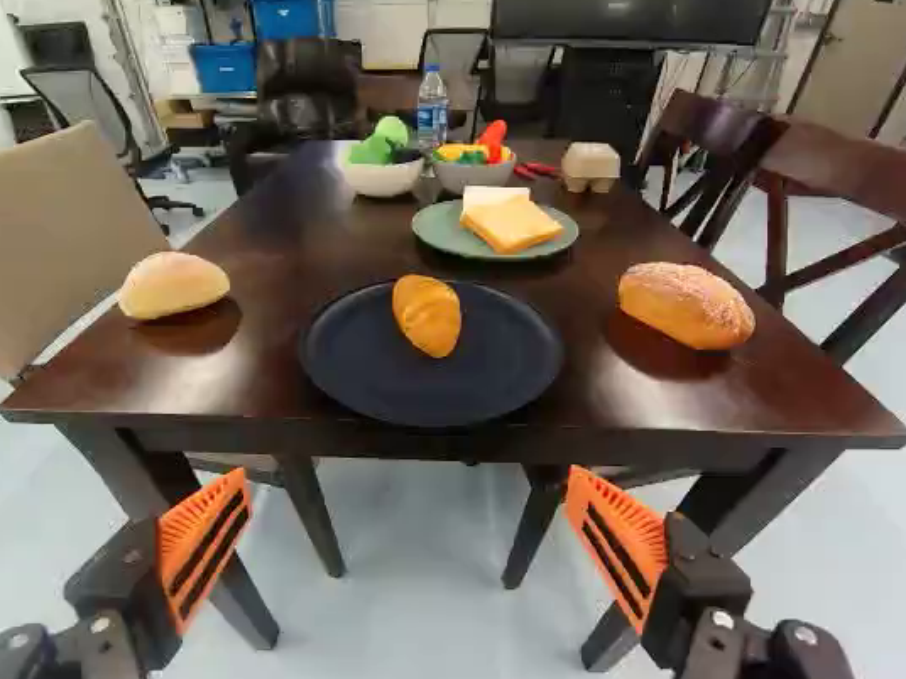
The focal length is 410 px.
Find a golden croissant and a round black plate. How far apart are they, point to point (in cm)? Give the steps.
Golden croissant: pixel (428, 316), depth ≈ 38.5 cm
Round black plate: pixel (350, 363), depth ≈ 38.5 cm
Difference in the image plane ≈ 8.7 cm
Depth difference = 38.5 - 38.5 = 0.0 cm
Straight-line distance = √(difference in the image plane² + depth difference²) = √(8.7² + 0.0²) = 8.7 cm
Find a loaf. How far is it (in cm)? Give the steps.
Location: (687, 306)
Edge pixels: (670, 336), (705, 269)
Span in the image = √((705 - 670)² + (336 - 269)²) = 76 px
Actual span ≈ 7.3 cm
Depth = focal length × actual span / span in the image = 410 × 7.3 / 76 = 39.4 cm
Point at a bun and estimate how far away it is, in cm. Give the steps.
Location: (173, 287)
Edge pixels: (163, 253), (178, 313)
Span in the image = √((178 - 163)² + (313 - 253)²) = 62 px
Actual span ≈ 6.7 cm
Depth = focal length × actual span / span in the image = 410 × 6.7 / 62 = 44.3 cm
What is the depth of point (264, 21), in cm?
263.3
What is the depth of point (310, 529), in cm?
78.4
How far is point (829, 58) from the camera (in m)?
3.085
